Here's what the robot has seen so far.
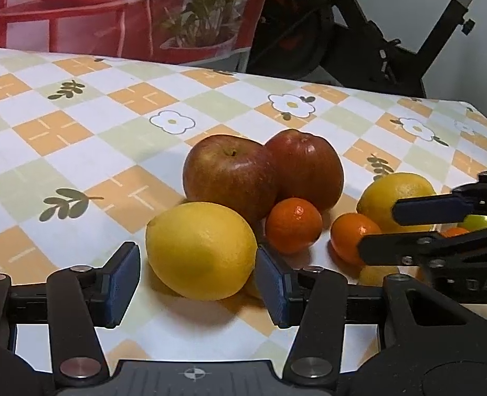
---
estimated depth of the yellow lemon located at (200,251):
8 inches
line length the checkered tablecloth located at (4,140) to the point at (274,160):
9 inches
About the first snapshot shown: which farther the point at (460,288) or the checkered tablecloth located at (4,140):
the checkered tablecloth located at (4,140)
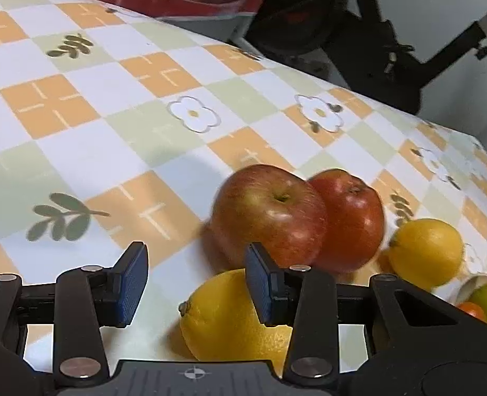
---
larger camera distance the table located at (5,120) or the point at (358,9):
the point at (358,9)
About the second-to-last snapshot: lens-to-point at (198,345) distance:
8 inches
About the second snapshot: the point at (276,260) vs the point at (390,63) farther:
the point at (390,63)
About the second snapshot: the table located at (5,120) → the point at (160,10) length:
33 inches
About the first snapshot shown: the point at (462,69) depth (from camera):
51 inches
